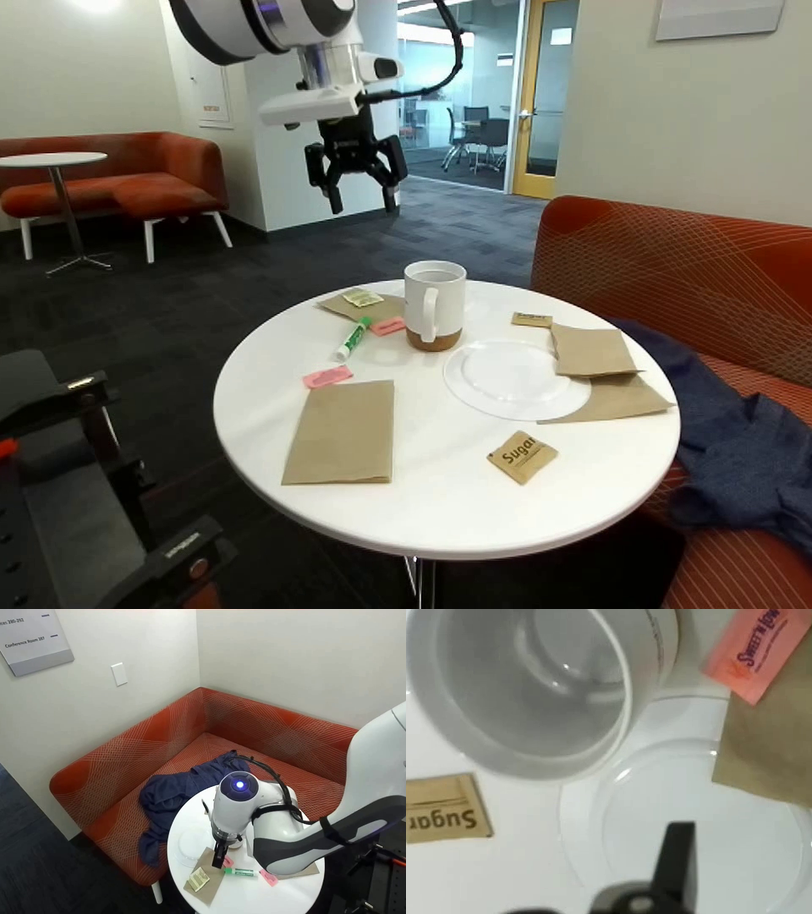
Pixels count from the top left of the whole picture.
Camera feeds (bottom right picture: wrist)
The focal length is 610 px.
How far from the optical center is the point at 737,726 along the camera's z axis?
13.23 inches

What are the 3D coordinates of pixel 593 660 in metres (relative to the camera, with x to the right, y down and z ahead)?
(-0.007, -0.053, 0.336)

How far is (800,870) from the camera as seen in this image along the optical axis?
0.366m

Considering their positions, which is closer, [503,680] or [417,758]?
[503,680]

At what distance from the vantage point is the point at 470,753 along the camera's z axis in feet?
0.860

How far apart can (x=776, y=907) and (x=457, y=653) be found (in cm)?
24.6

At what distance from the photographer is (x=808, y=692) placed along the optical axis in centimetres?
31.7

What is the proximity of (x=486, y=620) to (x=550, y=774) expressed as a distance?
0.251 feet

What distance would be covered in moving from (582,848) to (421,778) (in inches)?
4.27

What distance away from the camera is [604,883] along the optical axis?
1.350ft

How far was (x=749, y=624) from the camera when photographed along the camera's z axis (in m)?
0.311

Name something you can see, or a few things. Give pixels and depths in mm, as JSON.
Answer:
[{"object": "mug", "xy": [644, 612], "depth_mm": 250}]

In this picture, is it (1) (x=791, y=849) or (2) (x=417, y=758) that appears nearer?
(1) (x=791, y=849)

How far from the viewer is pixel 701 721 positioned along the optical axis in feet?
1.127

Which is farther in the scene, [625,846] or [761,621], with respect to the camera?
[625,846]

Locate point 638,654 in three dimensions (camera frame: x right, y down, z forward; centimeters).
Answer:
(1.1, -4.0, 23.2)

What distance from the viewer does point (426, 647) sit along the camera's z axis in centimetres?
25.1

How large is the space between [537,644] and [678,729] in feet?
0.287
